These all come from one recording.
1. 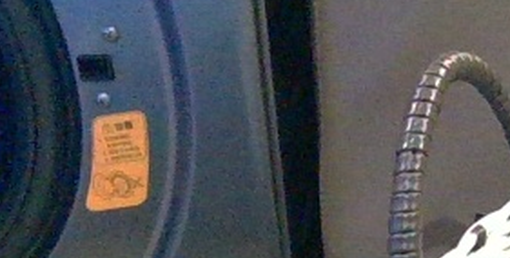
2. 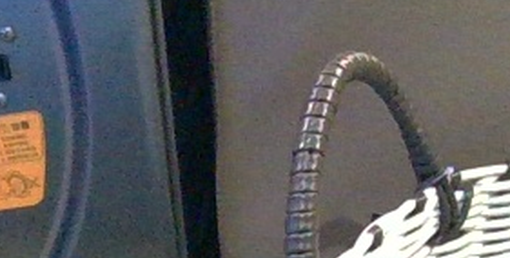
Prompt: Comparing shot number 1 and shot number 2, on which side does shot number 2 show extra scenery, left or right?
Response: Right.

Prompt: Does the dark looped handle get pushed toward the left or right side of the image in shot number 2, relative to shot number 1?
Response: Left.

